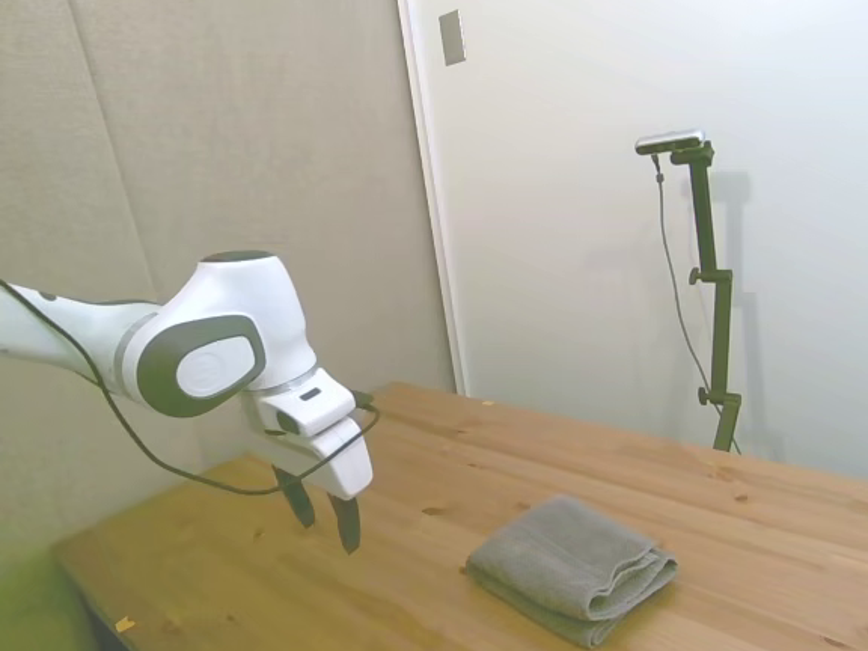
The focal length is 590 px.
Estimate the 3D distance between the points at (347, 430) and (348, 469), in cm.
3.9
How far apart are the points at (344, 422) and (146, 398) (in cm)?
17.8
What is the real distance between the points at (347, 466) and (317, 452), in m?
0.041
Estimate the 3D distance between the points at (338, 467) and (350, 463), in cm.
1.4
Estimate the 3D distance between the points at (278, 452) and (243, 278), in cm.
22.0
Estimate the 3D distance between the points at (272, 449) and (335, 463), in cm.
13.4
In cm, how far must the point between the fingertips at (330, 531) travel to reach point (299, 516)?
4.6
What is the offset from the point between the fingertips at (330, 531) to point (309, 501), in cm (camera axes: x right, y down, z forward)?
-3.1, -2.9, 2.2
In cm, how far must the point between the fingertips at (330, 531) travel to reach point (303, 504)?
4.8
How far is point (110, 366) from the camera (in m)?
0.533
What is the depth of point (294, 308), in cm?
59.6
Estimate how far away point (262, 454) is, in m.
0.697
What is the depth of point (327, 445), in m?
0.578
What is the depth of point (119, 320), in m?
0.557
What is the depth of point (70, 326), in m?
0.541
